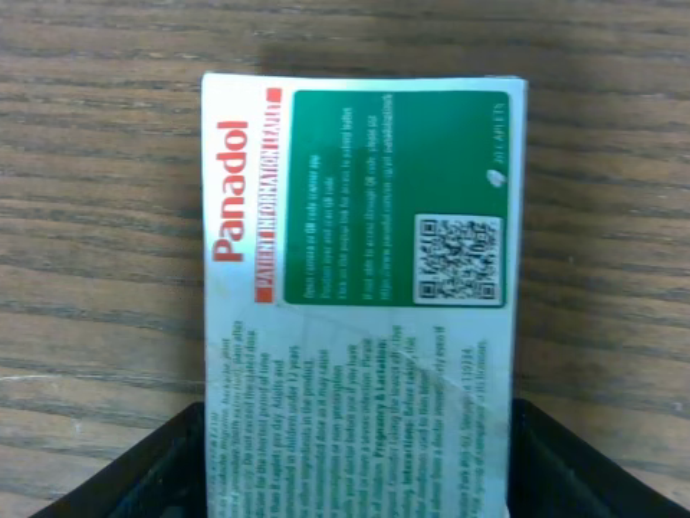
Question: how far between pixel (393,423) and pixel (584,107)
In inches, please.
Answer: 2.9 in.

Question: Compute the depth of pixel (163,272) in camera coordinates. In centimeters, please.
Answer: 10.2 cm.

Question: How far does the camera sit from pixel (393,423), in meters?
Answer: 0.069 m.

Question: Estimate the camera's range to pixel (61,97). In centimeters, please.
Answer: 10.3 cm.

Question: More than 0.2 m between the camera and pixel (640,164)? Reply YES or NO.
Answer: NO.

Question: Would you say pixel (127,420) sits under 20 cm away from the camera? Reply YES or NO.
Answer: YES.

